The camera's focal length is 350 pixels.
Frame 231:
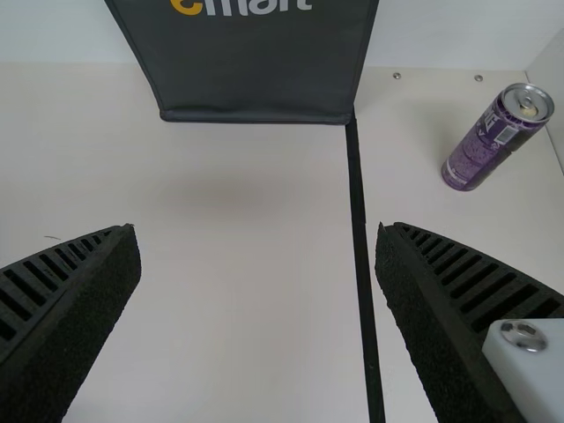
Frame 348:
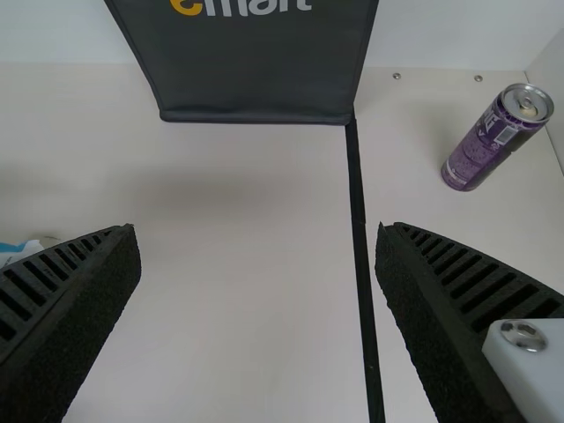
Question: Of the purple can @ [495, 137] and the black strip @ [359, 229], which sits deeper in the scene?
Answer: the black strip

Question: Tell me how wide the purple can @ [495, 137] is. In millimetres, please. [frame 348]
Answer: About 53 mm across.

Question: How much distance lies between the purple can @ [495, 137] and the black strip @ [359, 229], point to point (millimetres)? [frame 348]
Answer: About 193 mm apart.

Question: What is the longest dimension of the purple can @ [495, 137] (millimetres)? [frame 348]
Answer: Best guess, 159 mm.

